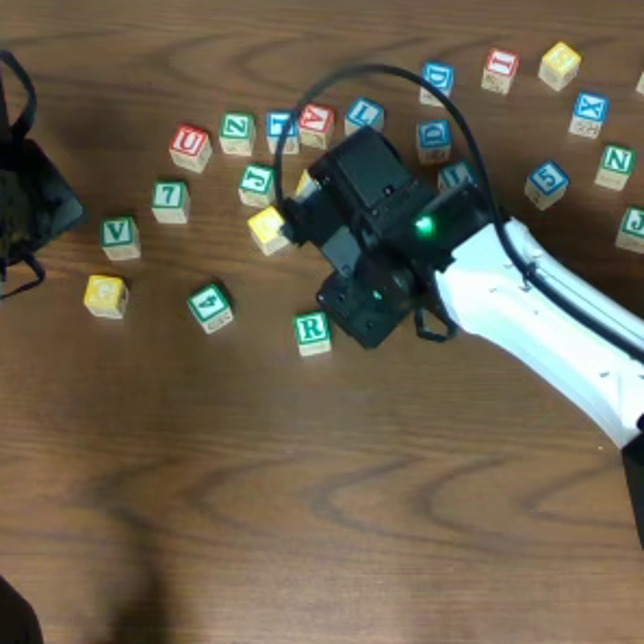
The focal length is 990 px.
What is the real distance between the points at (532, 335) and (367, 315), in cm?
25.5
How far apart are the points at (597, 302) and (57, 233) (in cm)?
39.5
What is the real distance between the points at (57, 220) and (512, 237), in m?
0.335
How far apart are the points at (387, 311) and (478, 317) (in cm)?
18.2
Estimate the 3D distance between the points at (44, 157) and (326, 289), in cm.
23.0
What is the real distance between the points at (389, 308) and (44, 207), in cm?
26.4
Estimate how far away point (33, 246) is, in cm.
71.3
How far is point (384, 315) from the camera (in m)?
0.790
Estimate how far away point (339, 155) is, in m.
0.674
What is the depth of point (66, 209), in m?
0.715
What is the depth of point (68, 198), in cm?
71.5
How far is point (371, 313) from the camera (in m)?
0.793
